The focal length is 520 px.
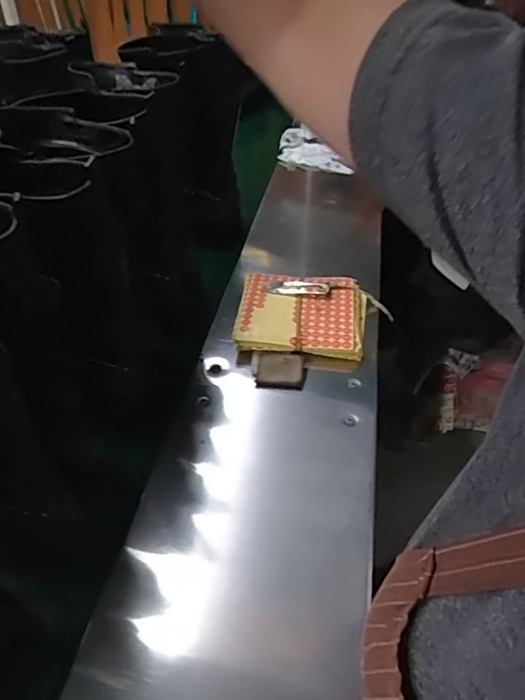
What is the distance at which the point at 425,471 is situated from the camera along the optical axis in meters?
1.407

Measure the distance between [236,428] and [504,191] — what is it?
32.92 inches

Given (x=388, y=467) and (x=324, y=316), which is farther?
(x=388, y=467)

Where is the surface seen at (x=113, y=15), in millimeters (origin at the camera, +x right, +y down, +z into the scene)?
(-434, -974, 1514)

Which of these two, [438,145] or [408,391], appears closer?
[438,145]

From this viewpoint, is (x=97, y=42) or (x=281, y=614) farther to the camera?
(x=97, y=42)

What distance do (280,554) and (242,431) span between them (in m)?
0.232

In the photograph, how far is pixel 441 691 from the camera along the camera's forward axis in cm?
23.9

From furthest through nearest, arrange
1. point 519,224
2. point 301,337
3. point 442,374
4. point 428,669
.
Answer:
point 442,374 > point 301,337 > point 428,669 > point 519,224

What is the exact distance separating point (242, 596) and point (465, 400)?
83.1cm

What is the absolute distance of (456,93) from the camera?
0.727 ft

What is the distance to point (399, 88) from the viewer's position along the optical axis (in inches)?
9.04

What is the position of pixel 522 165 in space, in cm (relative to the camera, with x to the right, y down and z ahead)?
(10.4, -7.4, 20.7)

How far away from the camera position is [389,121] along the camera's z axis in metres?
0.237

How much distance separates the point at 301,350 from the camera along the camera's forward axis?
27.81 inches

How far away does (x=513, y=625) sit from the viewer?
21.7cm

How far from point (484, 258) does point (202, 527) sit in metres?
0.758

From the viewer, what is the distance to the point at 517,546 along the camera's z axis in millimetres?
224

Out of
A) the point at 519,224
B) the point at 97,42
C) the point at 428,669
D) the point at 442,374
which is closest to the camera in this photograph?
the point at 519,224

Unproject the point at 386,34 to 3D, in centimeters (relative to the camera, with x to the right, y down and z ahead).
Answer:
(5.5, -14.0, 23.1)

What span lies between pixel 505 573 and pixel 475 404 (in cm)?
126.2

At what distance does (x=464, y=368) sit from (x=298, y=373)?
2.649 ft

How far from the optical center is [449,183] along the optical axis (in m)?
0.229
